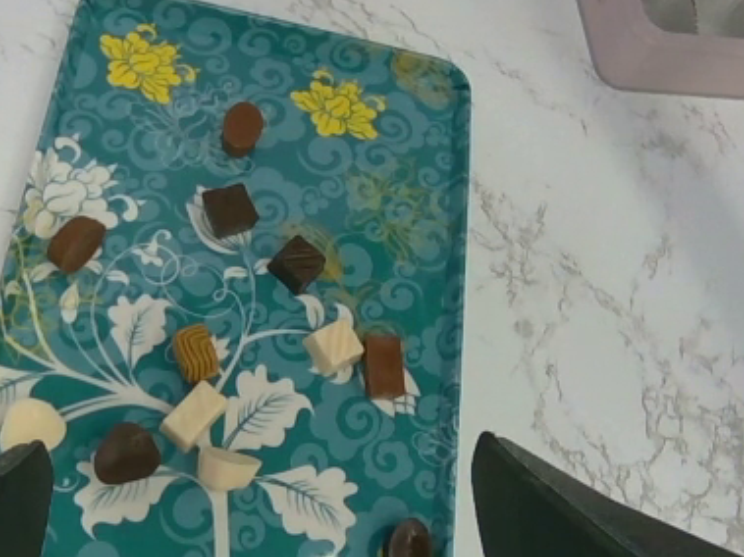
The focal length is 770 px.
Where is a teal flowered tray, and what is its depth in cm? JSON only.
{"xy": [358, 169], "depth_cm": 49.7}
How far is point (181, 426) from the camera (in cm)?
40.7
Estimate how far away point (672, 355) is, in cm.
50.0
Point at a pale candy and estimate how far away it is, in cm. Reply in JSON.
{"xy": [201, 408], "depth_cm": 41.2}
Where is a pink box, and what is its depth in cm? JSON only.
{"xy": [637, 55], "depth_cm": 53.7}
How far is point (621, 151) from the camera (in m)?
0.548
